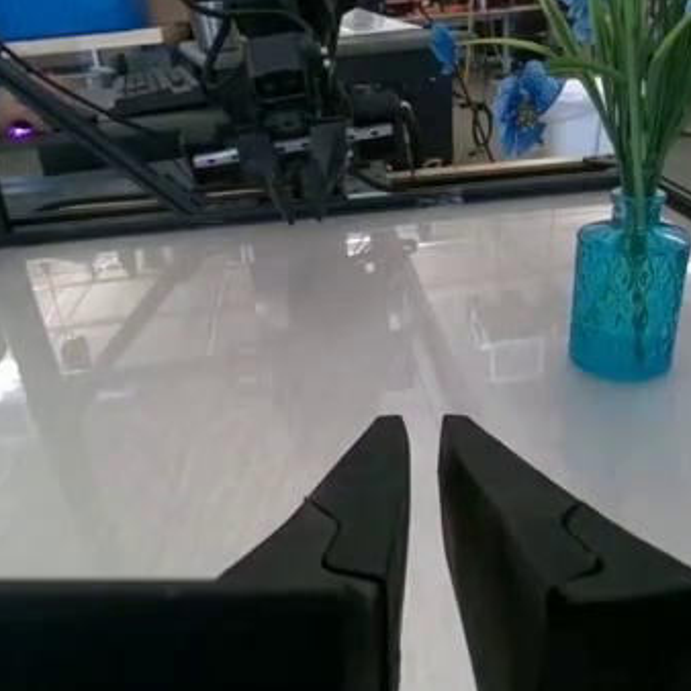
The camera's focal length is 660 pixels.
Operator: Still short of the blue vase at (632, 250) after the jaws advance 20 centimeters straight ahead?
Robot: Yes
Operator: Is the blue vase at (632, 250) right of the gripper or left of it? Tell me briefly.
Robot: Right.
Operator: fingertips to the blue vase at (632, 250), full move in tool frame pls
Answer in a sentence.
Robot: Move 14.2 centimeters to the right, 3.1 centimeters down and 26.9 centimeters forward.
